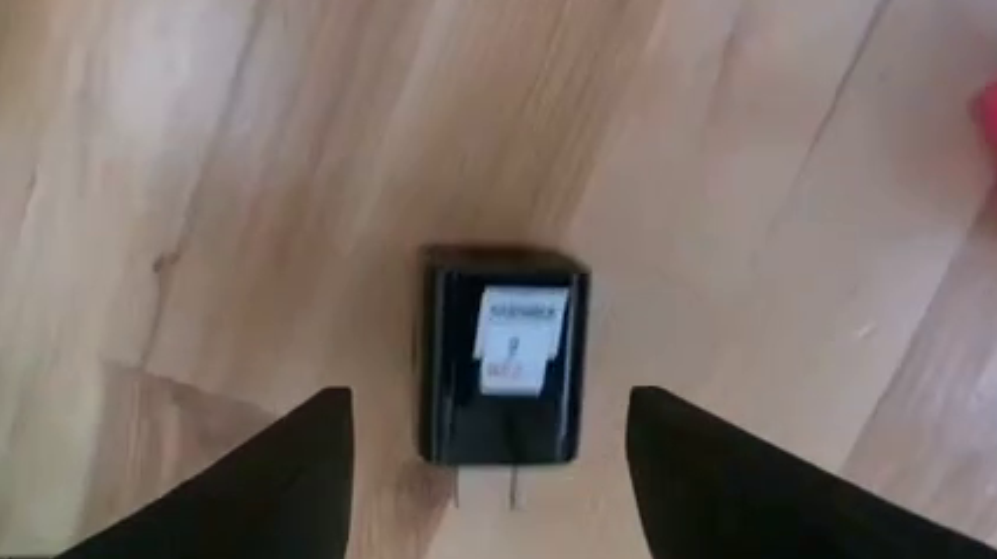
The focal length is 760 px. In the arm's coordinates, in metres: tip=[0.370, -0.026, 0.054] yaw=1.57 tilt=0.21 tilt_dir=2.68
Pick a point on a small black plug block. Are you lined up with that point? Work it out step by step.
Small black plug block: pixel (499, 359)
Spot straight below the gripper: (470, 371)
Error right in the image ≈ 0.006 m
Error up in the image ≈ 0.003 m
Image right, in the arm's axes = (cos(yaw), sin(yaw)) = (cos(1.57), sin(1.57)) = (0.001, 1.000)
Image up, in the arm's axes = (-sin(yaw), cos(yaw)) = (-1.000, 0.001)
Move = error right × image right + error up × image up = 0.006 × (0.001, 1.000) + 0.003 × (-1.000, 0.001) = (-0.003, 0.006) m
New position = tip + move = (0.370, -0.026) + (-0.003, 0.006) = (0.367, -0.020) m
Distance to move = √((-0.003)² + 0.006²) = 0.007 m
Lined up (within 0.02 m)? 0.007 < 0.02, so yes
